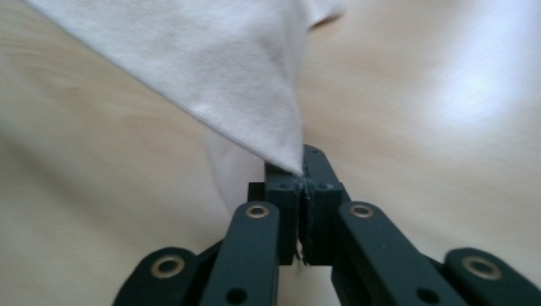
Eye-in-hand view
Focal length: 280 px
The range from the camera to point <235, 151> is 5.5 in.
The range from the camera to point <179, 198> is 5.3 in.
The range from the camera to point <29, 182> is 5.7 in.
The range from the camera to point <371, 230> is 2.5 in.
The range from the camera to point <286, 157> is 3.5 in.
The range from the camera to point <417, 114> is 6.1 in.
